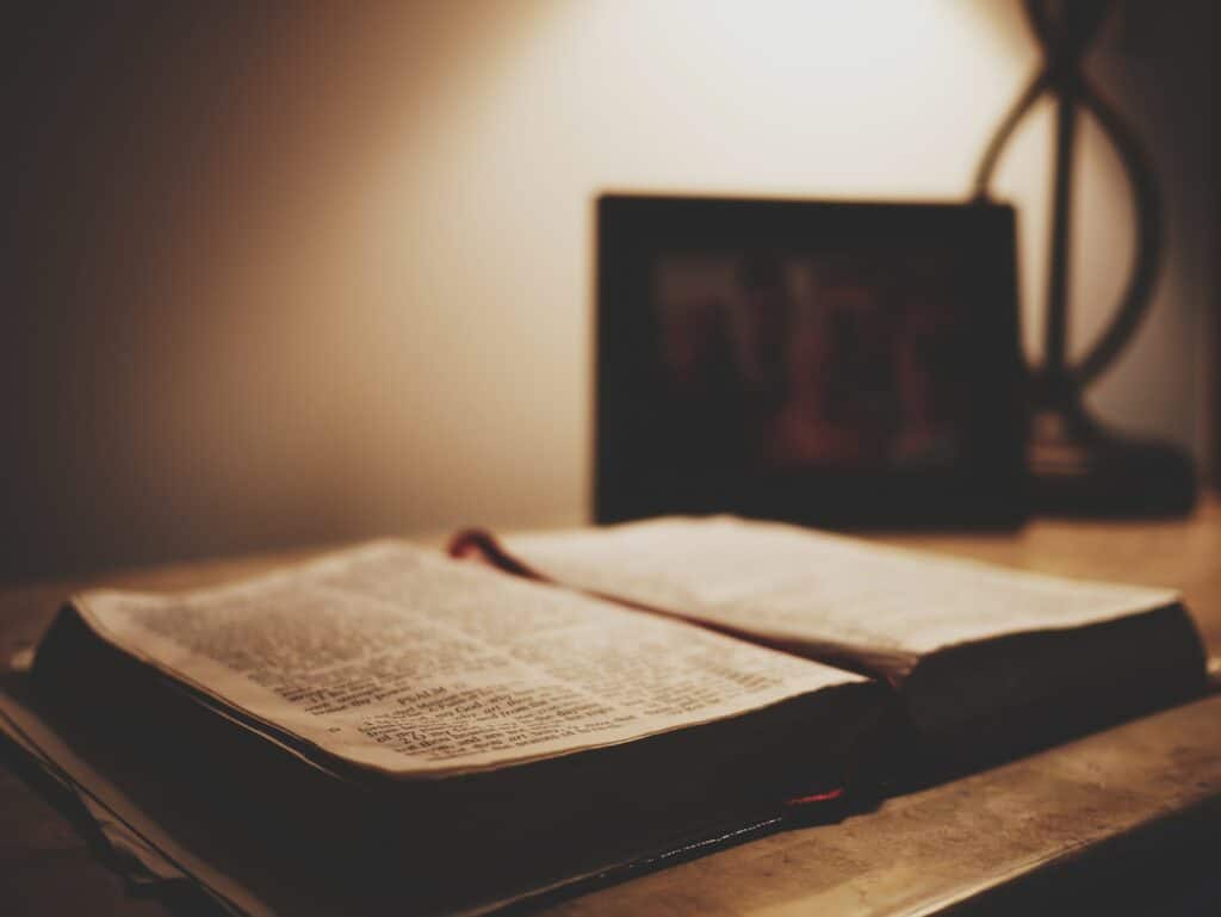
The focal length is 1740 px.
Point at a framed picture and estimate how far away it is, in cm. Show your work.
Position in the image: (807, 360)
Edge pixels: (599, 342), (1020, 383)
Span in pixels = √((1020 - 599)² + (383 - 342)²) = 423 px
Real span ≈ 21.1 cm
Depth = focal length × real span / span in pixels = 1740 × 21.1 / 423 = 86.8 cm
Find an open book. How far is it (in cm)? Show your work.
Position in the image: (897, 620)
Edge pixels: (463, 536), (1202, 688)
Span in pixels = √((1202 - 463)² + (688 - 536)²) = 754 px
Real span ≈ 22.9 cm
Depth = focal length × real span / span in pixels = 1740 × 22.9 / 754 = 52.8 cm
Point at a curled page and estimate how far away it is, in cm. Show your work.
Position in the image: (440, 658)
Edge pixels: (86, 621), (855, 676)
Span in pixels = √((855 - 86)² + (676 - 621)²) = 771 px
Real span ≈ 21.0 cm
Depth = focal length × real span / span in pixels = 1740 × 21.0 / 771 = 47.4 cm
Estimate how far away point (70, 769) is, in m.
0.452
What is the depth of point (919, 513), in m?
0.861
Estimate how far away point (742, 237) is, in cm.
86.8
